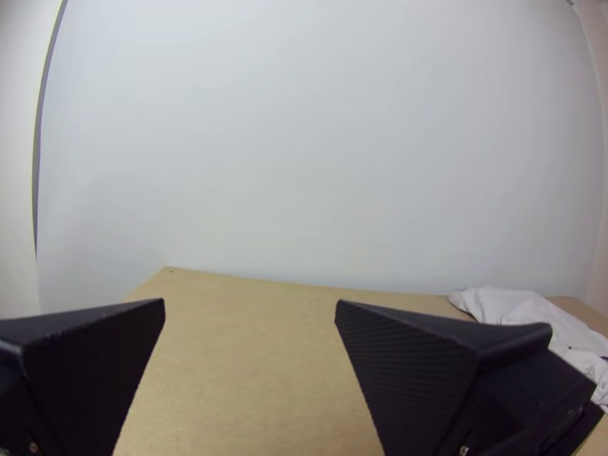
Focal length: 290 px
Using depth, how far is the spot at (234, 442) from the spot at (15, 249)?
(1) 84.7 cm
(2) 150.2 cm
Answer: (1)
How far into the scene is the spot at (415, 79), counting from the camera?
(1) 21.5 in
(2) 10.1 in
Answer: (1)
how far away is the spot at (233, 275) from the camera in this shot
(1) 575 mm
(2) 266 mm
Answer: (1)
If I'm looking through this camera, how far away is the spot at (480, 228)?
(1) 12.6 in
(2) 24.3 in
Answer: (2)
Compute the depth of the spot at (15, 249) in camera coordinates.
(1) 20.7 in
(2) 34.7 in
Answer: (1)
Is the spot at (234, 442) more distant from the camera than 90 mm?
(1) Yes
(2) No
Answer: (1)
